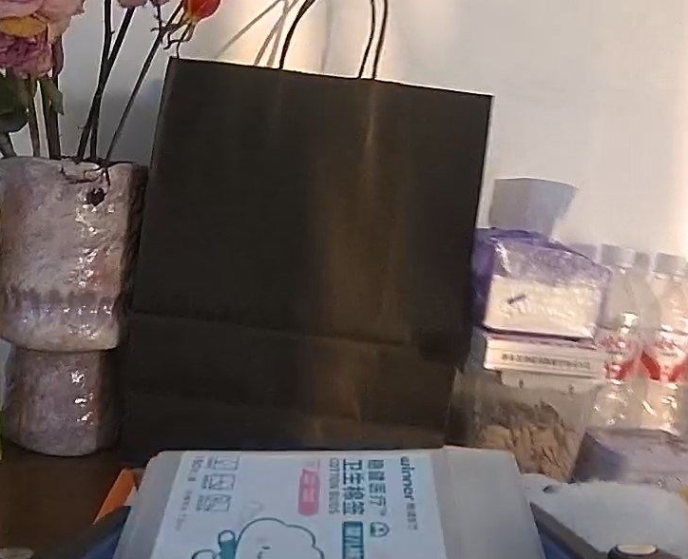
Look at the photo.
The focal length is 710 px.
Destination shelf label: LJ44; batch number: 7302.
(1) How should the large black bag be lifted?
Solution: It should be lifted gently by its handles to avoid tearing or crushing the paper.
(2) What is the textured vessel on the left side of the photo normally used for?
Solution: Holding and displaying flowers.
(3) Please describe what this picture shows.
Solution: The picture shows a large black paper bag with handles against a pale wall, with a vase of flowers to its left, a stack of packaged items and clear bottles to its right, and a container labelled as cotton buds in front.
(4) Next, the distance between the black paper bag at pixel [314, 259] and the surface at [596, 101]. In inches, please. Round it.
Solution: 13 in.
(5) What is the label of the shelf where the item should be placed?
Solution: The item should be placed on the shelf labelled LJ44.
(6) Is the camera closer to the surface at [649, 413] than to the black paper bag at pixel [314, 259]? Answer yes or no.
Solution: No.
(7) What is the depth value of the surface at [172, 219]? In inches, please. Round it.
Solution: 21 in.
